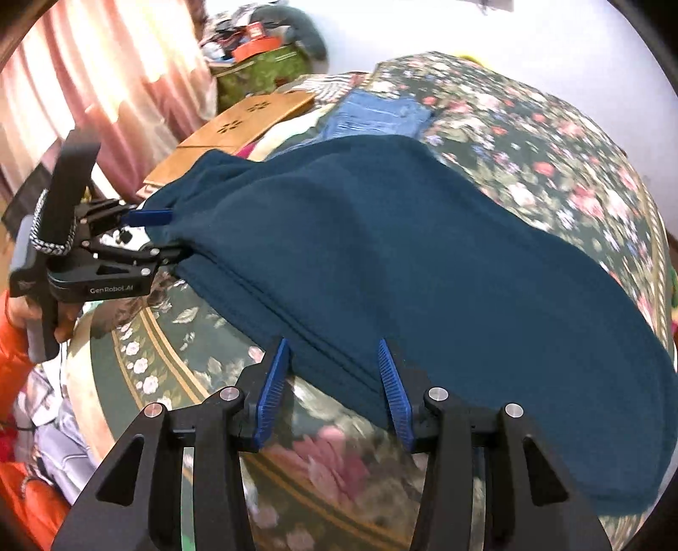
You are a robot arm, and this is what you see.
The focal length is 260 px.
Prompt: In three-dimensional space, how far apart are the spot at pixel (441, 121) and the wooden board near (250, 123)? (Unit: mm) Reply in plain English.
Response: Roughly 527 mm.

Prompt: How far off is the spot at pixel (441, 121) from whoever took this picture? (Unit: mm) Reply in plain English.
Response: Around 321 mm.

Prompt: If I'm looking through this camera, how far away is the cluttered green box near (263, 71)? (Unit: mm) Reply in plain English.
Response: Close to 1068 mm.

Prompt: Is the spot at pixel (464, 308) nearer to the point the photo was taken from than the wooden board near (250, 123)? Yes or no?
Response: yes

